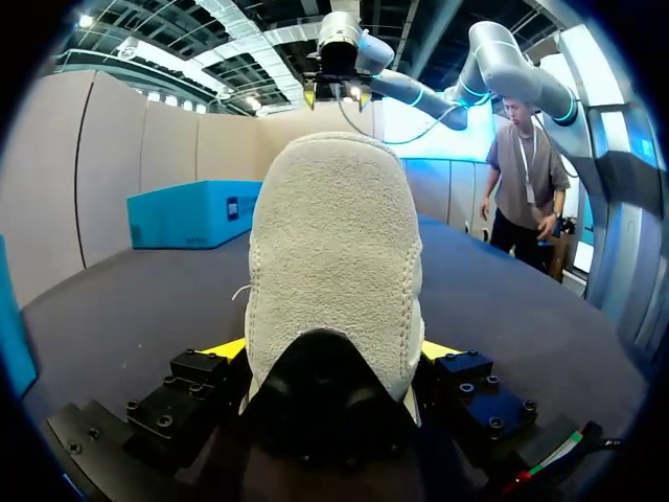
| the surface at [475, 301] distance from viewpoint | 20.6cm |
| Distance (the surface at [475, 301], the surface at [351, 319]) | 21.4cm |
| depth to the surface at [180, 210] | 38.1cm |
